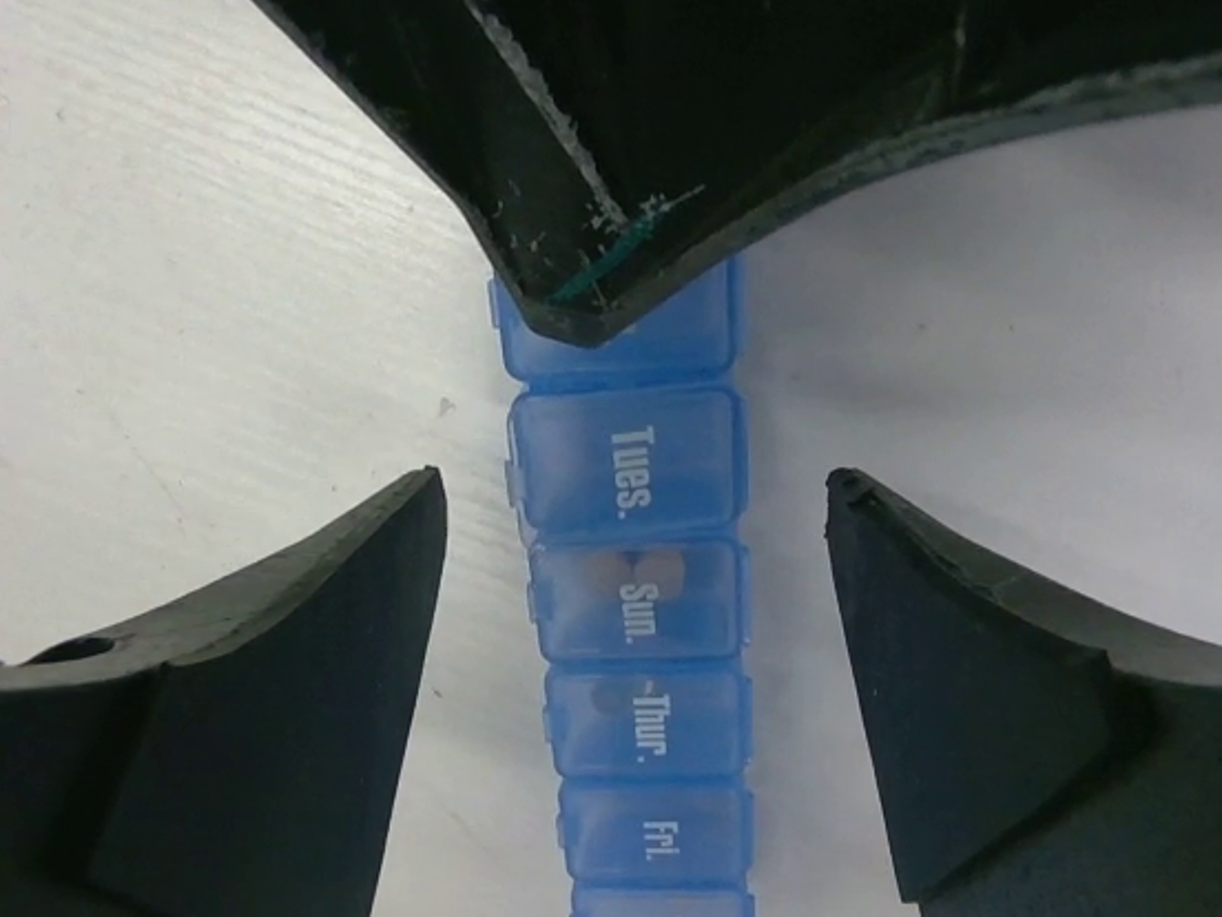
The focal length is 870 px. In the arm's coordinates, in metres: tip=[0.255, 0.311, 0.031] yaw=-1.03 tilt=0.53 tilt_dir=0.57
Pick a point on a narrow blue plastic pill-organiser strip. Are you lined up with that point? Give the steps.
Narrow blue plastic pill-organiser strip: at (629, 457)
Spot straight below the gripper: (635, 485)
Gap right in the picture ~ -0.001 m
Gap up in the picture ~ 0.006 m
Picture right, in the arm's axes = (cos(yaw), sin(yaw)) = (cos(-1.03), sin(-1.03)) = (0.515, -0.857)
Picture up, in the arm's axes = (-sin(yaw), cos(yaw)) = (0.857, 0.515)
Move = gap right * picture right + gap up * picture up = -0.001 * (0.515, -0.857) + 0.006 * (0.857, 0.515) = (0.005, 0.004) m
Target = tip + move = (0.255, 0.311) + (0.005, 0.004) = (0.260, 0.315) m
Length of the move = sqrt(0.005**2 + 0.004**2) = 0.006 m
Lined up (within 0.02 m)? 0.006 < 0.02, so yes
